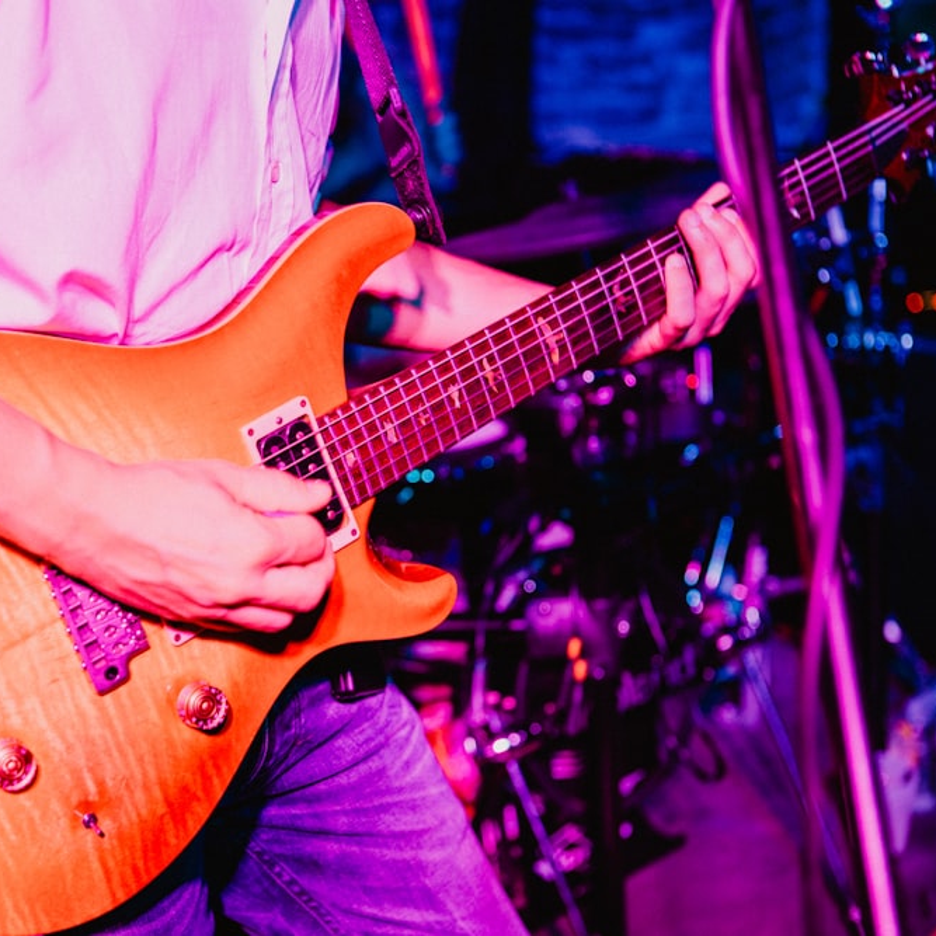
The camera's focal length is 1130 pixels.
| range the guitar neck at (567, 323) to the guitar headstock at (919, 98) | 16.5in. |
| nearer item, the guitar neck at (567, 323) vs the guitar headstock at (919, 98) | The guitar neck. |
